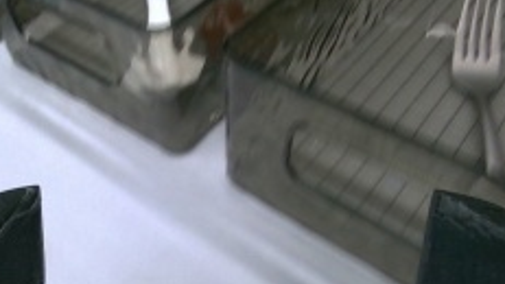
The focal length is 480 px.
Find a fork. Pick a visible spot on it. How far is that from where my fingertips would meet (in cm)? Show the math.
Where the fingertips would meet: at (220, 202), depth ≈ 11.2 cm
Fork: at (477, 38), depth ≈ 27.5 cm
Ahead = object depth - fingertip depth = 27.5 - 11.2 = 16.3 cm
Right of the fingertips ≈ 16.3 cm
Down from the fingertips ≈ -8.6 cm
Straight-line distance = √(ahead² + right² + down²) = √(16.3² + 16.3² + (-8.6)²) = 24.6 cm
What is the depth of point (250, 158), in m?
0.202
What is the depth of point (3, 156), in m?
0.259
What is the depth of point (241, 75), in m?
0.169
